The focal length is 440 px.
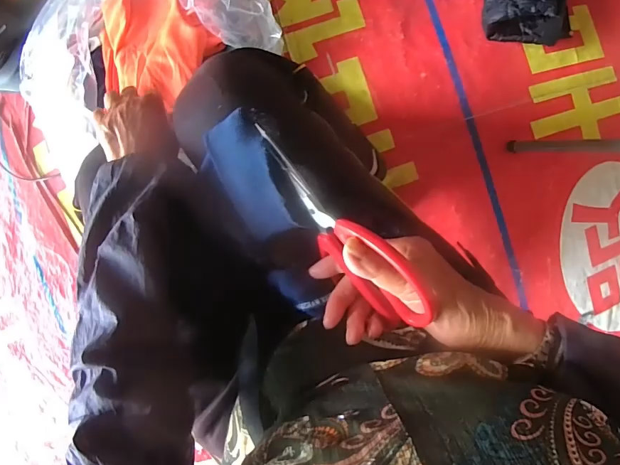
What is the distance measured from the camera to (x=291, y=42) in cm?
78.2

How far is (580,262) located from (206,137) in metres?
0.832

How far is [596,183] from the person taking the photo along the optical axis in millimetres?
786

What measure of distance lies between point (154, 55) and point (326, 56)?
0.326 meters

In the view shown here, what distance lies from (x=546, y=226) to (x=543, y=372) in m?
0.627

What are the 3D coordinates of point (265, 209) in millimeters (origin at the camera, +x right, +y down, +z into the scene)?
(-34, -17, 329)

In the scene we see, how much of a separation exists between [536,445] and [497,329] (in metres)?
0.113

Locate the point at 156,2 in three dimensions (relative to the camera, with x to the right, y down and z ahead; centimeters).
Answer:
(-28.7, -37.9, 64.2)

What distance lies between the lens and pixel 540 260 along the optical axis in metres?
0.817

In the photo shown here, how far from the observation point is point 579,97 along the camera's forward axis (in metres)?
0.763

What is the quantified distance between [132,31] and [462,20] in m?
0.621

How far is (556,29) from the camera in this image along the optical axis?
67.3 centimetres

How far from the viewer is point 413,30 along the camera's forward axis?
77.1 centimetres

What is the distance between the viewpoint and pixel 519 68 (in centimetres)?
75.9

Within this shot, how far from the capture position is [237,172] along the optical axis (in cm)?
33.1

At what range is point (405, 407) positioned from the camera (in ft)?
0.815

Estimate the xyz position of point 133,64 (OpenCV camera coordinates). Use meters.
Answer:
(-0.316, -0.273, 0.661)
